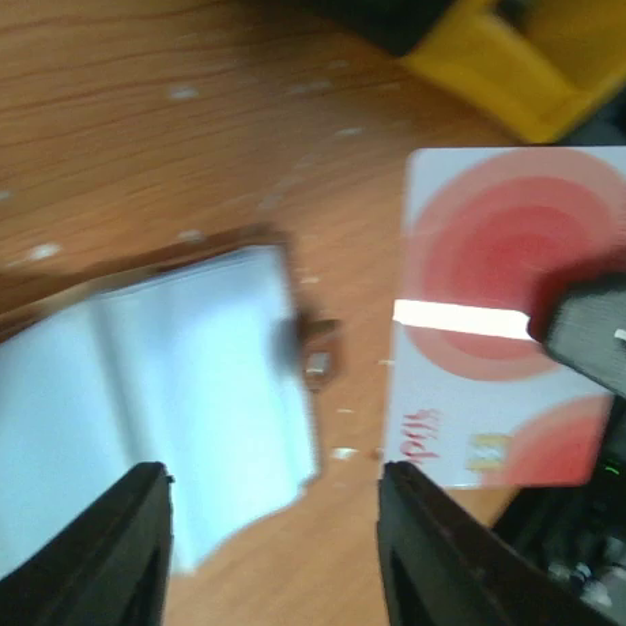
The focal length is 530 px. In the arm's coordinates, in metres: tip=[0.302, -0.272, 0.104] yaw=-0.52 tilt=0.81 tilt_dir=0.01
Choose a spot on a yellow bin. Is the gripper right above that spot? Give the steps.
Yellow bin: pixel (594, 30)
Where the gripper would land: (94, 412)
Error right in the image: about 0.229 m
Error up in the image: about 0.153 m
Image right, in the arm's axes = (cos(yaw), sin(yaw)) = (cos(-0.52), sin(-0.52)) = (0.868, -0.497)
Image up, in the arm's axes = (-sin(yaw), cos(yaw)) = (0.497, 0.868)
Move = error right * image right + error up * image up = 0.229 * (0.868, -0.497) + 0.153 * (0.497, 0.868) = (0.275, 0.019) m
Goal = tip + move = (0.302, -0.272) + (0.275, 0.019) = (0.577, -0.253) m
Distance to move = sqrt(0.275^2 + 0.019^2) = 0.276 m
Lined up (within 0.02 m)? 0.276 >= 0.02, so no
